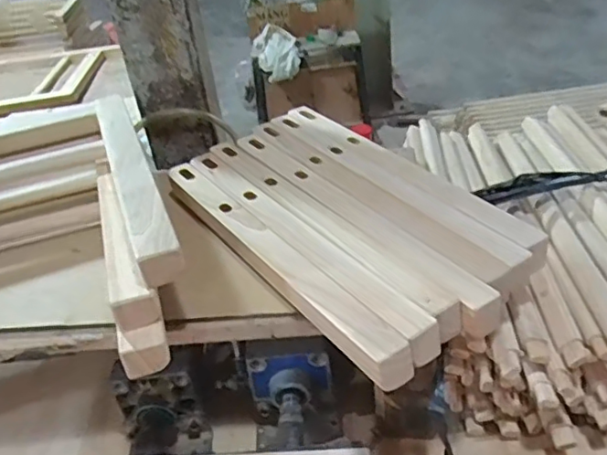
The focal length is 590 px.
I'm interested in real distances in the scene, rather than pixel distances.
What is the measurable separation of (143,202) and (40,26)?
86.78 inches

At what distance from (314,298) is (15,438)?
464 mm

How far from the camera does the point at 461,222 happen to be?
0.598m

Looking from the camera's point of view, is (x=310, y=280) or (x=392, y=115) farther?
(x=392, y=115)

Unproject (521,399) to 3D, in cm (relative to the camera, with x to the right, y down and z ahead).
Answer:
(23.6, 18.7, 63.9)

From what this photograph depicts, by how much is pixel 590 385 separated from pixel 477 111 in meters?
1.385

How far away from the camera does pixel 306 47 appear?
2336 mm

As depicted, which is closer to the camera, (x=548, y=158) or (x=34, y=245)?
(x=34, y=245)

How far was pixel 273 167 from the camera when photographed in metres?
0.724

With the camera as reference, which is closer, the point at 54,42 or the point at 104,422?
the point at 104,422

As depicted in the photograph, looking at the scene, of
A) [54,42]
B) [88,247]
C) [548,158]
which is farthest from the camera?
[54,42]

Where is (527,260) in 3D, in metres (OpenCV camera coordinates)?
(0.206, 0.031, 0.544)

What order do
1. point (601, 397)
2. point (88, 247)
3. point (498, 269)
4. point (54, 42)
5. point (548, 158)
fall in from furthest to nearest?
point (54, 42) → point (548, 158) → point (88, 247) → point (601, 397) → point (498, 269)

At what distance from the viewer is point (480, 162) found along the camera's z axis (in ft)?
2.671

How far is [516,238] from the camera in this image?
1.868ft

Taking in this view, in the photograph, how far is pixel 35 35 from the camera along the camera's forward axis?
7.909 feet

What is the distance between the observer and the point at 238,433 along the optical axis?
701 mm

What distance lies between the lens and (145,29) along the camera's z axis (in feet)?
2.441

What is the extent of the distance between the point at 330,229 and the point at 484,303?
175mm

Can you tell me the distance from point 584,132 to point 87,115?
68.4cm

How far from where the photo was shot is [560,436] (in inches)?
23.93

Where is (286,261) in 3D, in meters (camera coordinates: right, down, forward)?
(-0.016, 0.033, 0.569)

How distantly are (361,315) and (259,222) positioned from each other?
0.615 ft
